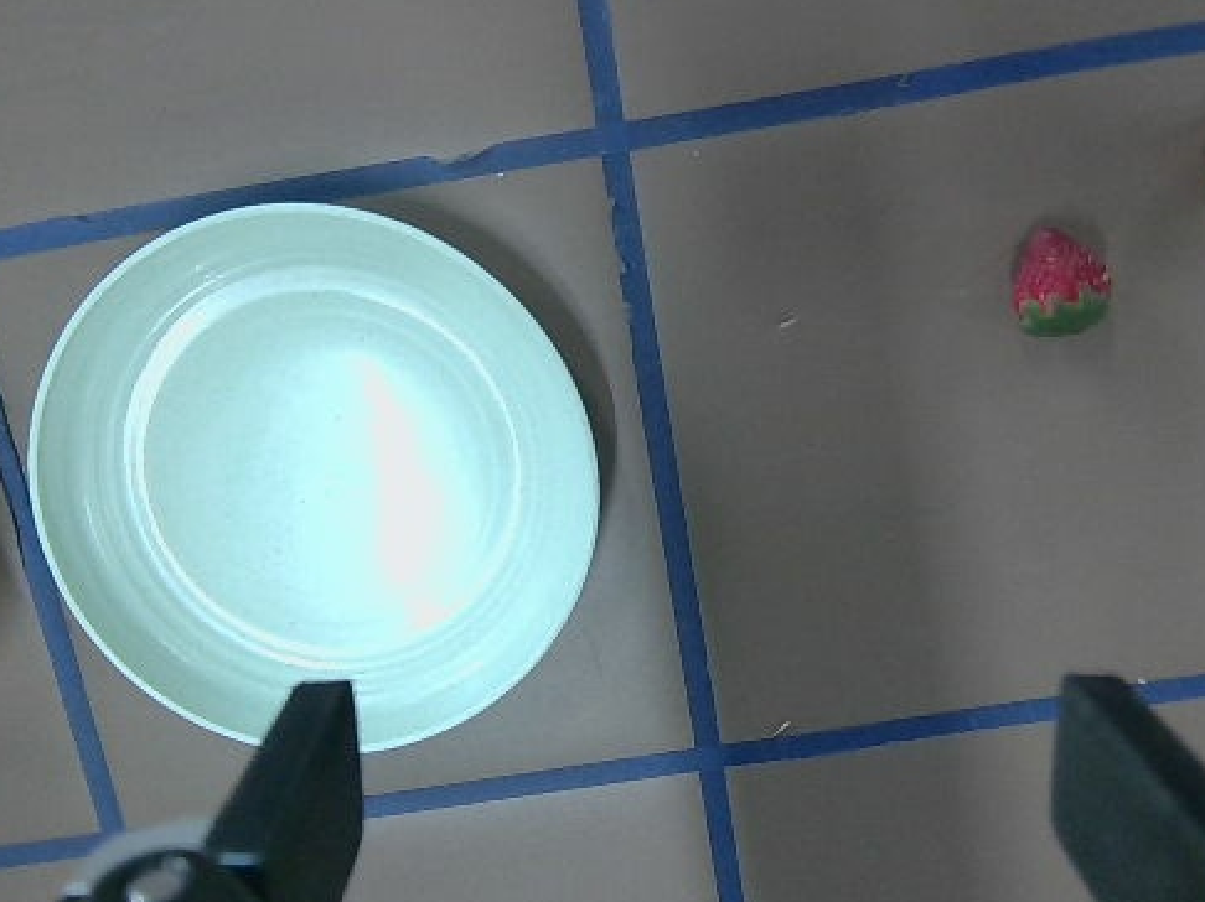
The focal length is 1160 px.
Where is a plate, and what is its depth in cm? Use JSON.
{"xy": [313, 454], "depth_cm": 42.0}
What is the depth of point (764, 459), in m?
0.424
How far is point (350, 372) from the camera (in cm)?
41.3
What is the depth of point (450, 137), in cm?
40.0
